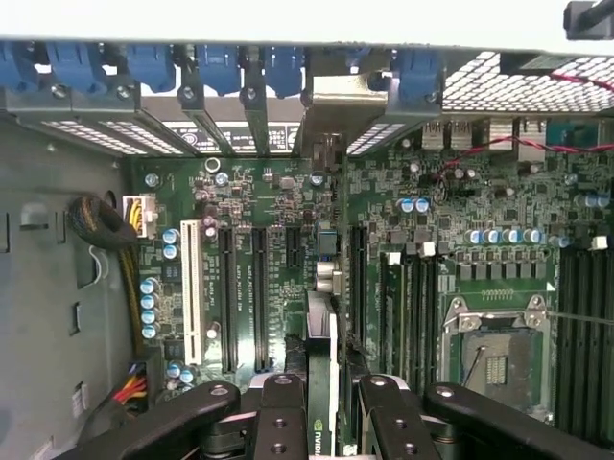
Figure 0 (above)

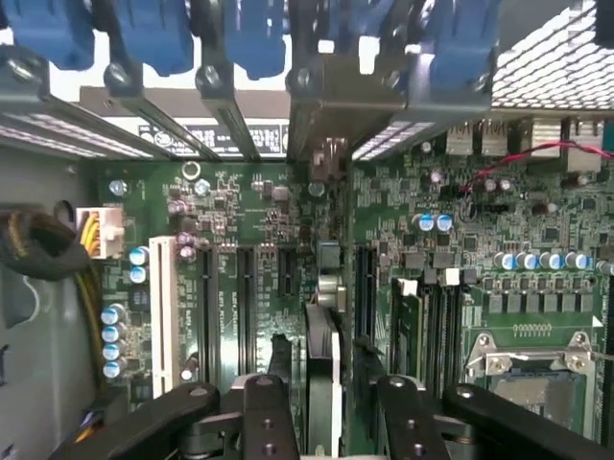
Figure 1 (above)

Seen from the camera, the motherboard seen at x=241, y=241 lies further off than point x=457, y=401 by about 10.0cm.
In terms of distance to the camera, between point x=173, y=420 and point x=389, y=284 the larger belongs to point x=389, y=284.
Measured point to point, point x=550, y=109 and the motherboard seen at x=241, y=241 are 15.3cm apart.
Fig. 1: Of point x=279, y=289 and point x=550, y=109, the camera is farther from point x=279, y=289.
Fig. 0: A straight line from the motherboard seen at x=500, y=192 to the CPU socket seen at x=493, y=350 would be 10.5cm long.
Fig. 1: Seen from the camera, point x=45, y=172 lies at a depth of 15.8cm.
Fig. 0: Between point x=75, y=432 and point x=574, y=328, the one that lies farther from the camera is point x=574, y=328.
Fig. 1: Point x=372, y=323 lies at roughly 19.9cm from the camera.
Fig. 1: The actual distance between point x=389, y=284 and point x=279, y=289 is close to 5.9cm.
